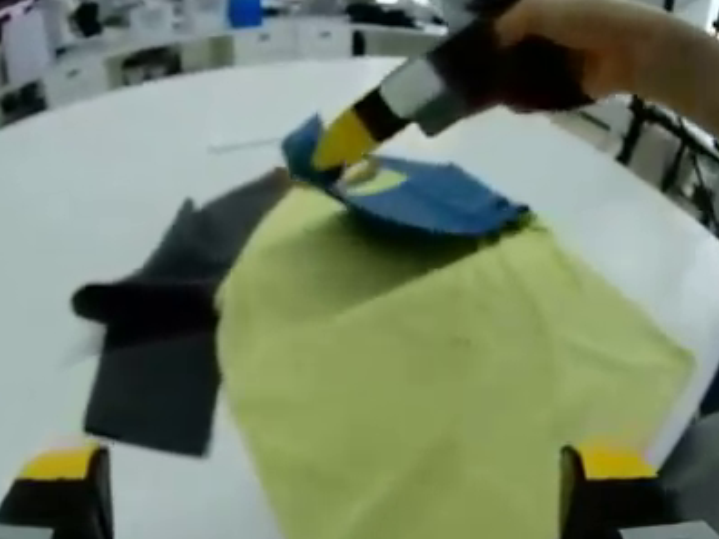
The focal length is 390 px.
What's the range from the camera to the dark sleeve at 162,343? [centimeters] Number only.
23.8

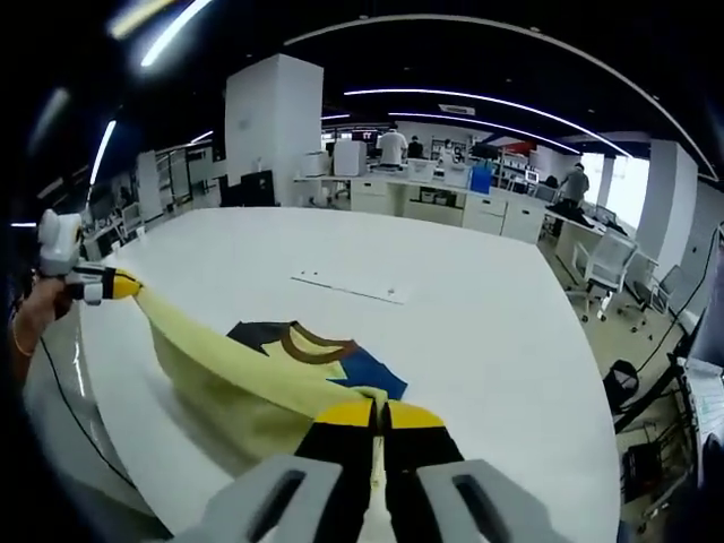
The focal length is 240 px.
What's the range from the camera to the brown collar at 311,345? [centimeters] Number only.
37.9

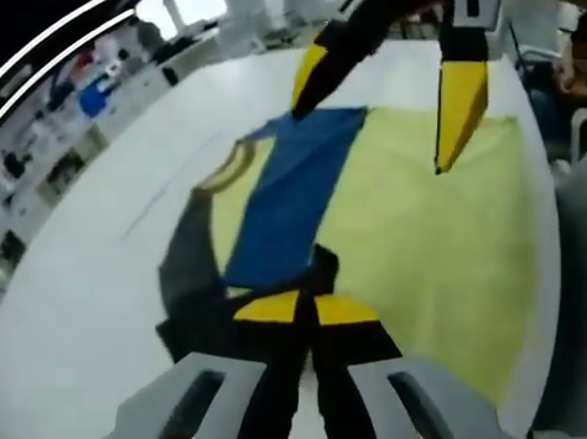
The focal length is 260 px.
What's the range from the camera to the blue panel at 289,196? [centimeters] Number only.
31.5

